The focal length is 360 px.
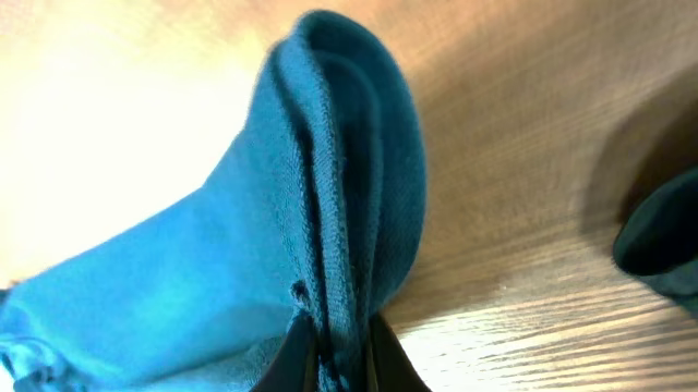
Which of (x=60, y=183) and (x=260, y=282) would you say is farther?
(x=60, y=183)

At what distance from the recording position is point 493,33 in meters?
0.147

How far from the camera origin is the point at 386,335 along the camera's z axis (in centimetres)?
7.4

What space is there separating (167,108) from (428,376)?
9.73 inches

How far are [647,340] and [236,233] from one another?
215 mm

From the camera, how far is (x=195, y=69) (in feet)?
0.770

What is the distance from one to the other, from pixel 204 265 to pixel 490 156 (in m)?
0.202

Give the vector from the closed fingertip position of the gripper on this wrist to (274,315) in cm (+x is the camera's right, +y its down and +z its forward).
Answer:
(-4.5, 4.2, 13.1)

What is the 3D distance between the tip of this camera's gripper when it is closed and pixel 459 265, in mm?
96

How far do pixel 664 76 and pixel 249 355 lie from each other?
264 mm

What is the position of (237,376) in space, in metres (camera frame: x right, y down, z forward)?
(-0.077, 0.129, 0.250)

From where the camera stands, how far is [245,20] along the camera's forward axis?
207mm

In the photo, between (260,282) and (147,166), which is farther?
(147,166)

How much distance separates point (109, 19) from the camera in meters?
0.269

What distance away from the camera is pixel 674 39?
0.121 m

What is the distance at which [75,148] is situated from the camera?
1.083ft

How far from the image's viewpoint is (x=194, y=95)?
9.43 inches

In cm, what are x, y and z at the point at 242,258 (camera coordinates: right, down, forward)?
(-6.7, 4.2, 23.1)

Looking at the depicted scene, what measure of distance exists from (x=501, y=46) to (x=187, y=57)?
0.196 meters

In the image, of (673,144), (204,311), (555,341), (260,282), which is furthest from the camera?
(204,311)

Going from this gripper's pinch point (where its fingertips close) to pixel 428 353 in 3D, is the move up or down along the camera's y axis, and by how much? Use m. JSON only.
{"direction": "down", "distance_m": 0.051}

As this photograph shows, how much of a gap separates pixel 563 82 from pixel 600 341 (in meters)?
0.110

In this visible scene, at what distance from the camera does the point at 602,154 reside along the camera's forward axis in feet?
0.449

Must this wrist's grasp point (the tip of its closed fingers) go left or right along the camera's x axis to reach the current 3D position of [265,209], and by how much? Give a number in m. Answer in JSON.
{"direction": "left", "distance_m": 0.048}

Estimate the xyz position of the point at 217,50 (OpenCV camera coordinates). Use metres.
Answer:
(-0.081, -0.091, 0.222)

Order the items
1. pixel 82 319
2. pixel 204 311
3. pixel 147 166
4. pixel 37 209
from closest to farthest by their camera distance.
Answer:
pixel 204 311 < pixel 147 166 < pixel 82 319 < pixel 37 209

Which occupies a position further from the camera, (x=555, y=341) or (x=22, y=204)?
(x=22, y=204)
